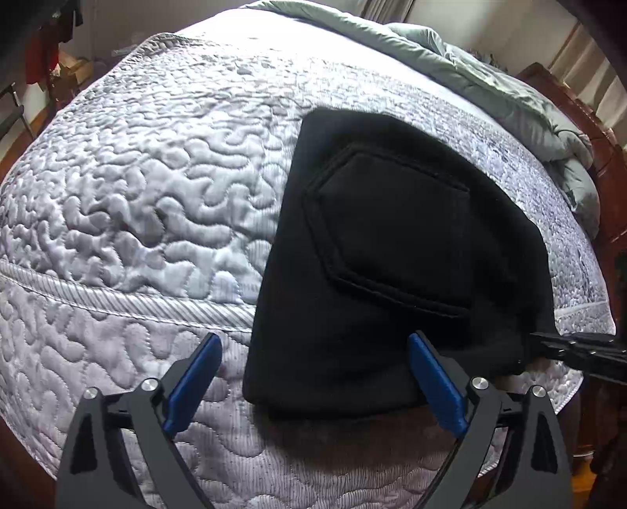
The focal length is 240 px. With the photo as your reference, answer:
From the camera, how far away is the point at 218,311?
0.130m

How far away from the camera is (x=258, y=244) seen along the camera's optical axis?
0.502 feet

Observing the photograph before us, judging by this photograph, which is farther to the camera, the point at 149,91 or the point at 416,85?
the point at 416,85

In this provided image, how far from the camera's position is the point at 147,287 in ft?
0.405

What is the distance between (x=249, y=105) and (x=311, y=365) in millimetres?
259

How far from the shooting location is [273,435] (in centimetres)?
10.2

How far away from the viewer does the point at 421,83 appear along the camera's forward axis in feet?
1.788

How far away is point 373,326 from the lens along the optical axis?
0.361 feet

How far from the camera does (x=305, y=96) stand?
25.5 cm

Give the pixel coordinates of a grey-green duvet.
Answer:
[490,78]

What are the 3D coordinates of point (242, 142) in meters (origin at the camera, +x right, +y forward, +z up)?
(-0.062, 0.184, 0.108)

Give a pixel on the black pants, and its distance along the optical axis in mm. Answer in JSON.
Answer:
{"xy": [391, 250], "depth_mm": 119}

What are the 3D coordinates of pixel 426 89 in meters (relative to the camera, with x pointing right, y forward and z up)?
(0.339, 0.518, 0.531)

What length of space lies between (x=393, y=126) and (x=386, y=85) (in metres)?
0.417

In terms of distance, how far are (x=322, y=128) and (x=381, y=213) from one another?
7.4 centimetres

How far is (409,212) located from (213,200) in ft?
0.420

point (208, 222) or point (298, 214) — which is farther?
point (208, 222)

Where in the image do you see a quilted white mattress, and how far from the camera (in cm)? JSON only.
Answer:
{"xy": [137, 188], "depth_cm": 14.0}

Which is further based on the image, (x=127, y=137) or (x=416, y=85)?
(x=416, y=85)

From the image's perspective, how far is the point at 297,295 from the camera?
10.8 centimetres
